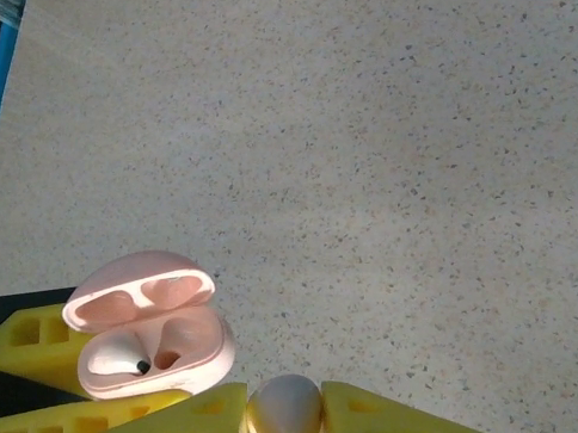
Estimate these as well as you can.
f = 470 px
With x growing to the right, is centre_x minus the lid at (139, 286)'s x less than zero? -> No.
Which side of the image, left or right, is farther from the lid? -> Right.
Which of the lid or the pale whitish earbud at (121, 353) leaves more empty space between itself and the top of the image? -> The pale whitish earbud.
